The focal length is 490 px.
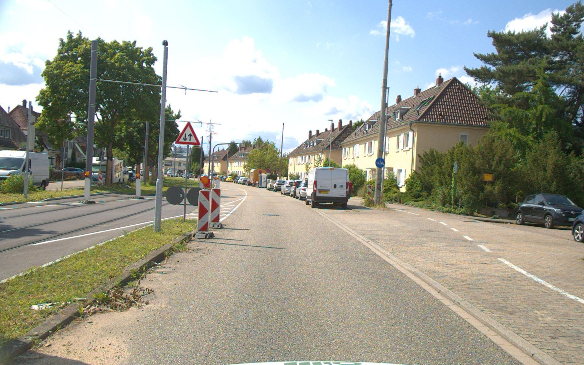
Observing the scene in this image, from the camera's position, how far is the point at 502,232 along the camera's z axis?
16460 mm

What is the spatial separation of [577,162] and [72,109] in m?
36.9

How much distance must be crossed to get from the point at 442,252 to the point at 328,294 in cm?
523

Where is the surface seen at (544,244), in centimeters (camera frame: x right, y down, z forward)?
(675, 169, 1338)

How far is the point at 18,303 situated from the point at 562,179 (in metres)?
28.9

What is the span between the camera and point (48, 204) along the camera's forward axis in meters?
22.9

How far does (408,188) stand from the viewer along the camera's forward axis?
35432 millimetres

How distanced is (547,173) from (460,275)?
22932 mm

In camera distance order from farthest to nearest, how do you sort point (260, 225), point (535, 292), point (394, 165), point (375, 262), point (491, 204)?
1. point (394, 165)
2. point (491, 204)
3. point (260, 225)
4. point (375, 262)
5. point (535, 292)

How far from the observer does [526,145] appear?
3114 centimetres

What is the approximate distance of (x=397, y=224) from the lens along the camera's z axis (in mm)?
18119

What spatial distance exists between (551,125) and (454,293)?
29.9 meters

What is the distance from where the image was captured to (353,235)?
1424 centimetres

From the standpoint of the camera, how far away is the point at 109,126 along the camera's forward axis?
4291 cm

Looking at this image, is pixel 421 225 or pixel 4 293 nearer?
pixel 4 293

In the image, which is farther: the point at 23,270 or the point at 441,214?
the point at 441,214

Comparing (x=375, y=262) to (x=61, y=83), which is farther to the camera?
(x=61, y=83)

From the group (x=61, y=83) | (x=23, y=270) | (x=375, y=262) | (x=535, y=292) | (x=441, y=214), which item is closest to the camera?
(x=535, y=292)

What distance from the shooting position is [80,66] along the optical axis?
3910cm

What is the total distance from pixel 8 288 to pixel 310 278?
13.8 feet

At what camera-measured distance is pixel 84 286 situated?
21.1 ft

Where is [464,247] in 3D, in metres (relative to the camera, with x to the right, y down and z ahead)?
(4.08, 1.58, 11.96)

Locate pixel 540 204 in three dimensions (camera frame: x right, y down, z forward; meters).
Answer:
(11.35, 1.09, 22.84)
